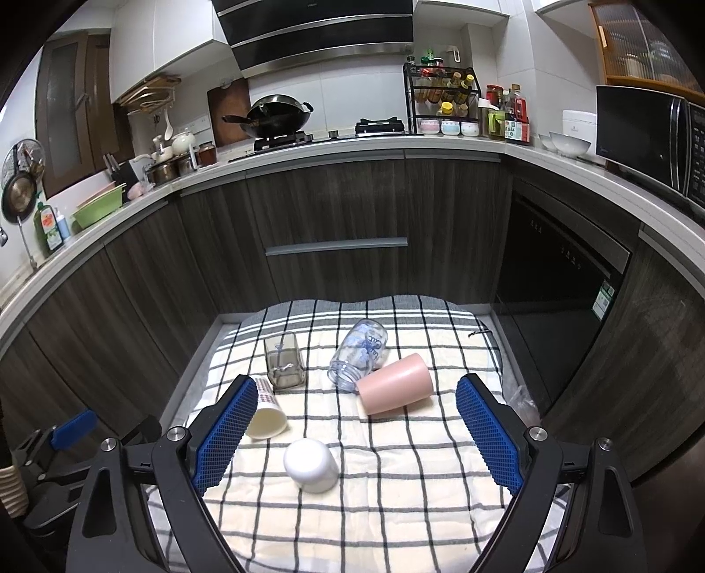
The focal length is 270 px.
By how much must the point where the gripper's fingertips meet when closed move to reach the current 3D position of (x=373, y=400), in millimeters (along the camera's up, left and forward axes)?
(-106, -23, 253)

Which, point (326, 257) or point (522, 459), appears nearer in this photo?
point (522, 459)

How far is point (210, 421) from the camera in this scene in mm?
78

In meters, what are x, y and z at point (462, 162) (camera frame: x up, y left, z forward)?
(0.496, -0.372, 0.817)

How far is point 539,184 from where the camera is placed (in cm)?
62.8

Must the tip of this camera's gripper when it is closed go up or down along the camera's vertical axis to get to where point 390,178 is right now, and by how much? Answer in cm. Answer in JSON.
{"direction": "up", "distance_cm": 47.8}

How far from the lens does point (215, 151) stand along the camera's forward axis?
1229 mm

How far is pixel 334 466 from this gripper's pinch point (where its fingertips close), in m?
0.256

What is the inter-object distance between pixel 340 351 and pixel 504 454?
0.392m

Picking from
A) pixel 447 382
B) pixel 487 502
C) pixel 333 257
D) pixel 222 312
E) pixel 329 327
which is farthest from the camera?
pixel 222 312

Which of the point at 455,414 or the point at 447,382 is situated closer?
the point at 455,414

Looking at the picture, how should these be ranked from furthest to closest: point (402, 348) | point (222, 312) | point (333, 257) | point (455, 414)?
point (222, 312)
point (333, 257)
point (402, 348)
point (455, 414)

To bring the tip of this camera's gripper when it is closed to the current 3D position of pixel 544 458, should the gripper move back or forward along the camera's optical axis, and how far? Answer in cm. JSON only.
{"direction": "back", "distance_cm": 7.2}

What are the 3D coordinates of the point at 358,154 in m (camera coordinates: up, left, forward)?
(0.511, -0.007, 0.841)

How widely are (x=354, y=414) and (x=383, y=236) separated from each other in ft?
2.493

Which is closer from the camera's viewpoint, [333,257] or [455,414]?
[455,414]

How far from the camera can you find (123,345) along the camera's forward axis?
0.685m

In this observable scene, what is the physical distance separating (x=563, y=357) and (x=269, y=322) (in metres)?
0.795

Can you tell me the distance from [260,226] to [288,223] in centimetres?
12.2

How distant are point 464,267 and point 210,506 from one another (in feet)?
3.731

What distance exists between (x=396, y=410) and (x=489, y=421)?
1.176 feet

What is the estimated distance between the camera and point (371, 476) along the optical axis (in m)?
0.326

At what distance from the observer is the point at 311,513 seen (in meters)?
0.284

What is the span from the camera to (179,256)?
1.022 meters

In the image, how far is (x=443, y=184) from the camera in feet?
2.876

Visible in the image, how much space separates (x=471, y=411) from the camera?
0.094 metres

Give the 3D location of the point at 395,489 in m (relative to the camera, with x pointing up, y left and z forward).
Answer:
(-0.252, -0.053, 0.306)
